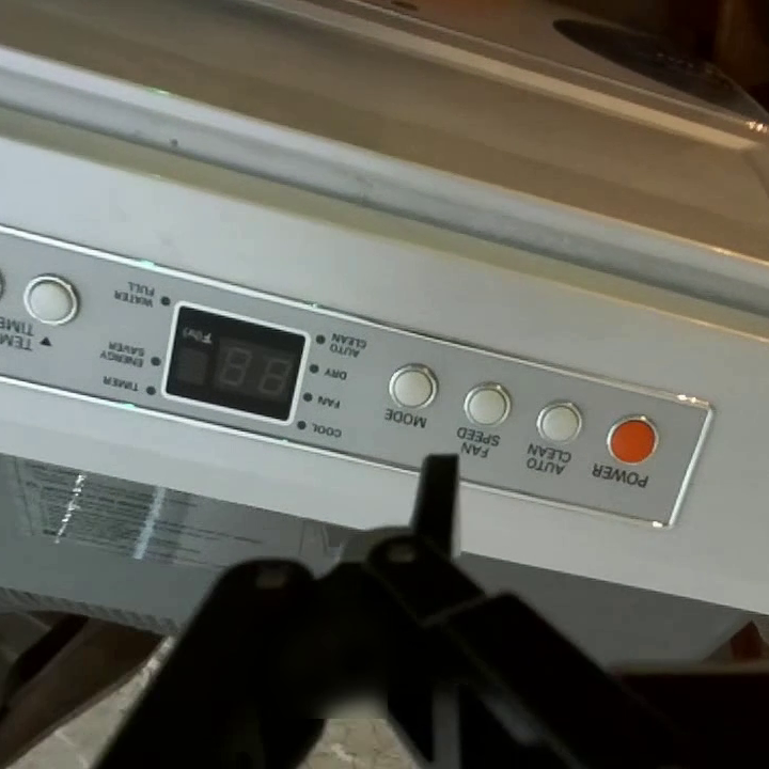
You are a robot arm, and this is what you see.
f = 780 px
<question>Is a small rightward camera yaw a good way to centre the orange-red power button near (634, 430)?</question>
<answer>yes</answer>
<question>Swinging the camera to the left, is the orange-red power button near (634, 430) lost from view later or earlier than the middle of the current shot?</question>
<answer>earlier</answer>
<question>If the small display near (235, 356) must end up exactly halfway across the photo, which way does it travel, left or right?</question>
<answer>right</answer>
